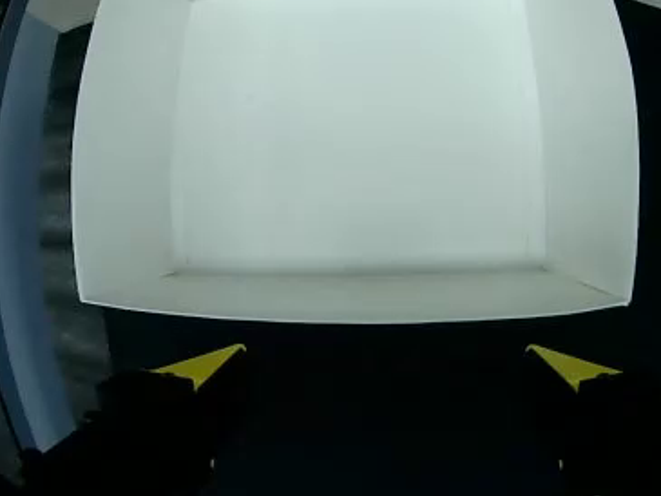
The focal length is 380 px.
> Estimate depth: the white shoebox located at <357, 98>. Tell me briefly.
13.1 inches from the camera.
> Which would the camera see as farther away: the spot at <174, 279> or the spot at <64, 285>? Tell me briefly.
The spot at <64, 285> is further.
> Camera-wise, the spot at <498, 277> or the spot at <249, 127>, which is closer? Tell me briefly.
The spot at <498, 277> is the nearer one.
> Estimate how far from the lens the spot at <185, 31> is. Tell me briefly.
13.7 inches or so.
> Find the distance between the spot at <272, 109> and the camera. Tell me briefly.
It's about 13.6 inches away.
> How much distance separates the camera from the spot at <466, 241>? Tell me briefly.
13.1 inches from the camera.
